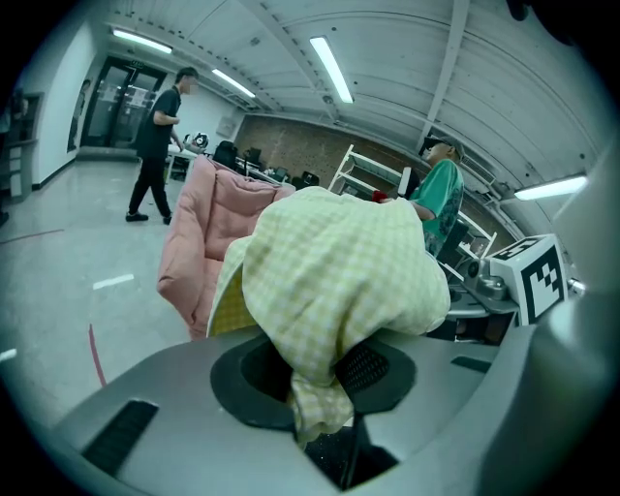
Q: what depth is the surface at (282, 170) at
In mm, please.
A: ~3352 millimetres
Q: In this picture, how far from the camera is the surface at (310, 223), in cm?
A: ~9.0 centimetres
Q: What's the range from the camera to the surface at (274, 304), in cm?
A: ~7.7 centimetres
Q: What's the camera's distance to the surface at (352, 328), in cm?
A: ~7.2 centimetres
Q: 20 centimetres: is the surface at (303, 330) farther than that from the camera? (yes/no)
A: no
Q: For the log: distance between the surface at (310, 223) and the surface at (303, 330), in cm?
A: ~6.2 centimetres
